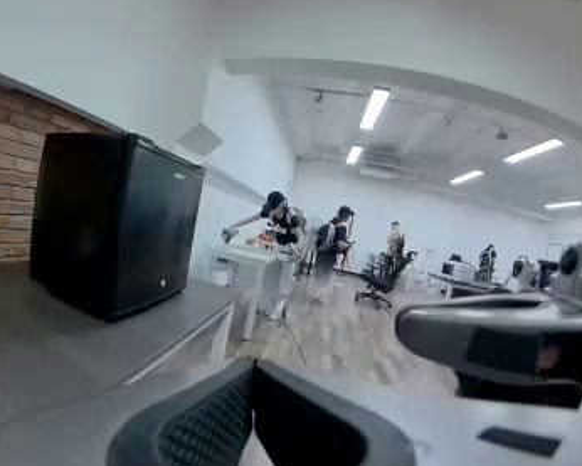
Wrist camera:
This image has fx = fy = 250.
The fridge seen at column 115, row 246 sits 1.7 feet from the camera.
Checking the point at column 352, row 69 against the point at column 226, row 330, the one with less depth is the point at column 226, row 330.
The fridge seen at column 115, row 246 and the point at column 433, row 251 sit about 19.7 feet from each other.
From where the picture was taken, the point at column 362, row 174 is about 17.9 feet away.
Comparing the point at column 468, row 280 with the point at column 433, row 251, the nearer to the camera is the point at column 468, row 280.
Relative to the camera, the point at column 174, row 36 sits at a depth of 4.1 feet.
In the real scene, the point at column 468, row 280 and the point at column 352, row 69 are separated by 11.0 feet, point to point.
